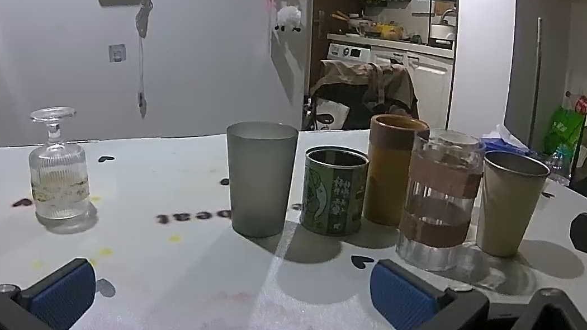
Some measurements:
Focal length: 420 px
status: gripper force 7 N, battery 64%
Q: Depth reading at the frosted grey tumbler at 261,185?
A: 0.428 m
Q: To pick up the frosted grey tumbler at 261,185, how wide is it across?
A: 0.065 m
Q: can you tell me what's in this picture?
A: a robot gripper faces a white table holding several containers, with a wall and part of a kitchen in the background.
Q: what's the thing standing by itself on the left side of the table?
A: it's a clear ribbed glass bottle with a stopper on top.
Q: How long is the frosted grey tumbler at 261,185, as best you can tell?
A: 0.129 m
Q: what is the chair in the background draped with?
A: some clothing or fabric
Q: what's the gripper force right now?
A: 7 N
